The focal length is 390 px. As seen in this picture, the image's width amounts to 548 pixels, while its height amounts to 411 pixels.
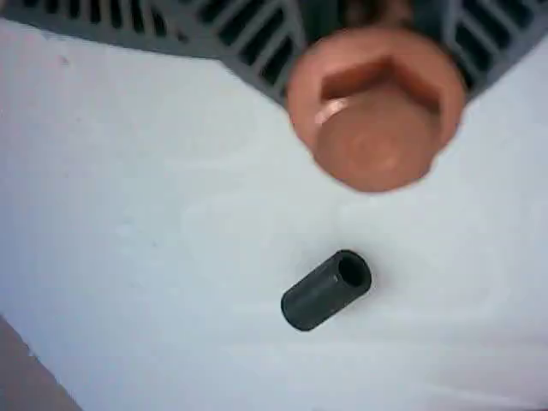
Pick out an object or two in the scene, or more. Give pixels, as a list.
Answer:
- sleeve (327, 290)

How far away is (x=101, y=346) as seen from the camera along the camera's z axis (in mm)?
204

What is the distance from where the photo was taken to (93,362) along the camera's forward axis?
199mm

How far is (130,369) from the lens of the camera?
7.99 inches

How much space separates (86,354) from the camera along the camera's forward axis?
200mm

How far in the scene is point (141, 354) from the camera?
209mm

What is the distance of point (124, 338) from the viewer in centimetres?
21.0
